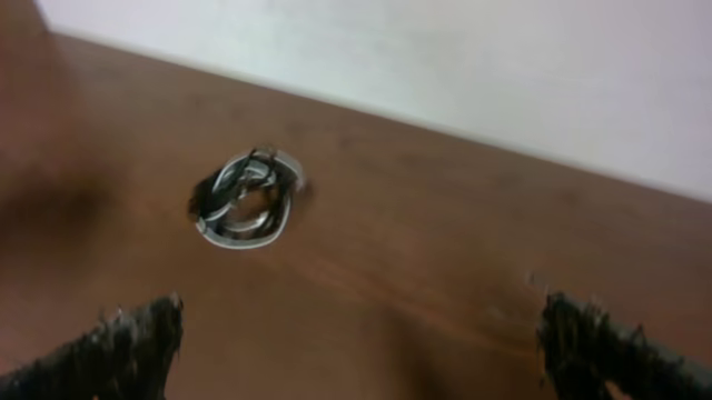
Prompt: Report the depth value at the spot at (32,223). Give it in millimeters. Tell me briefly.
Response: Somewhere near 419 mm.

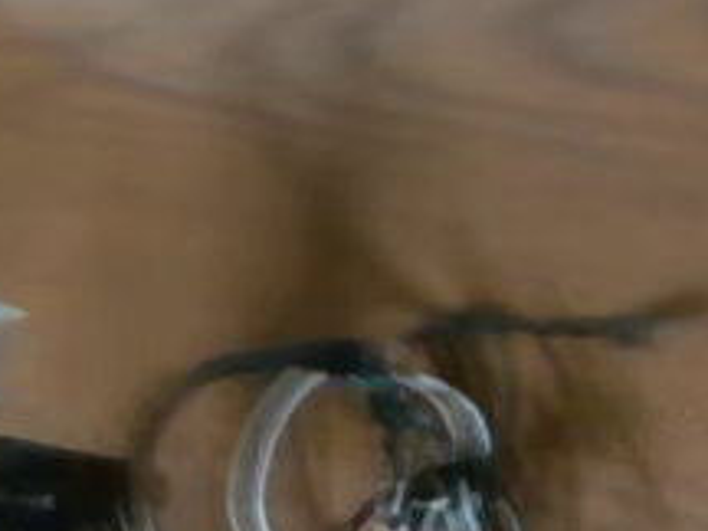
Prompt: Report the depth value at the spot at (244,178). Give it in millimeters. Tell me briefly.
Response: Somewhere near 607 mm.

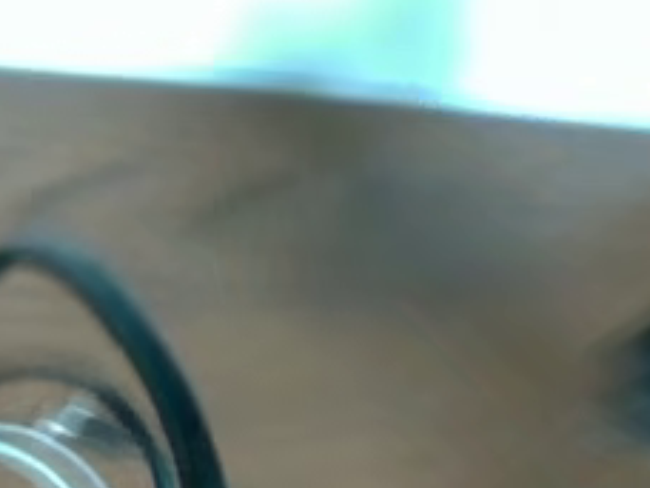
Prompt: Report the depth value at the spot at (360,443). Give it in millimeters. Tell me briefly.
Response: Somewhere near 506 mm.

